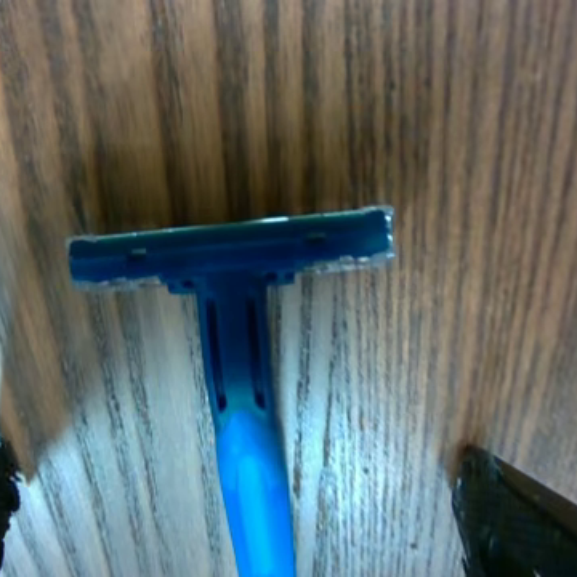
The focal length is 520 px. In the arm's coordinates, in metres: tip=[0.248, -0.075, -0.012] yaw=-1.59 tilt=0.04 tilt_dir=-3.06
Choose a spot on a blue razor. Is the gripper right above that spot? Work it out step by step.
Blue razor: at (220, 263)
Spot straight below the gripper: (231, 473)
Error right in the image ≈ -0.002 m
Error up in the image ≈ 0.047 m
Image right, in the arm's axes = (cos(yaw), sin(yaw)) = (cos(-1.59), sin(-1.59)) = (-0.019, -1.000)
Image up, in the arm's axes = (-sin(yaw), cos(yaw)) = (1.000, -0.019)
Move = error right × image right + error up × image up = -0.002 × (-0.019, -1.000) + 0.047 × (1.000, -0.019) = (0.047, 0.001) m
Target = tip + move = (0.248, -0.075) + (0.047, 0.001) = (0.295, -0.074) m
Length of the move = √(0.047² + 0.001²) = 0.047 m
Lined up (within 0.02 m)? 0.047 ≥ 0.02, so no
